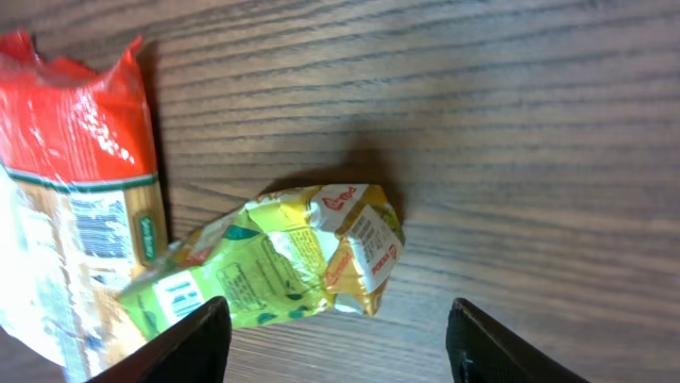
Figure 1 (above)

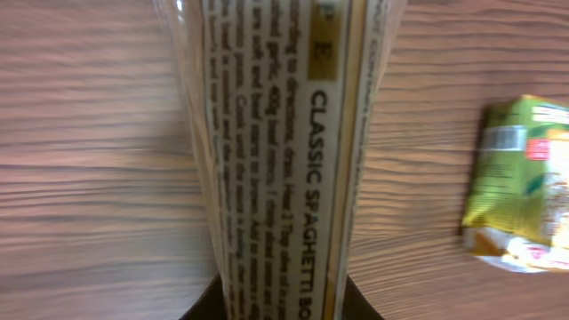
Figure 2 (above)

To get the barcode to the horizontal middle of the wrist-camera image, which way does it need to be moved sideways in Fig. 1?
Right.
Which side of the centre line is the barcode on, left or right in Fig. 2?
Right.
